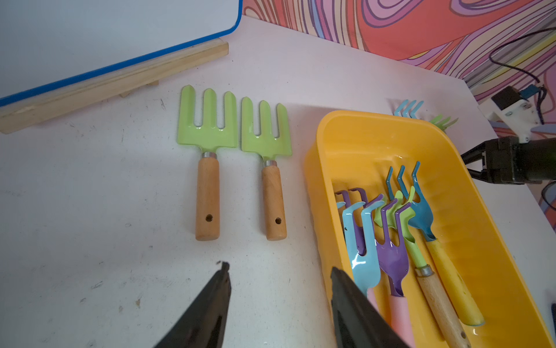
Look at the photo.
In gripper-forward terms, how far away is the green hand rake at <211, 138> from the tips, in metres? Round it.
approximately 0.17 m

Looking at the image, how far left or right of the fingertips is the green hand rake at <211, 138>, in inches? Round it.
left: 3 in

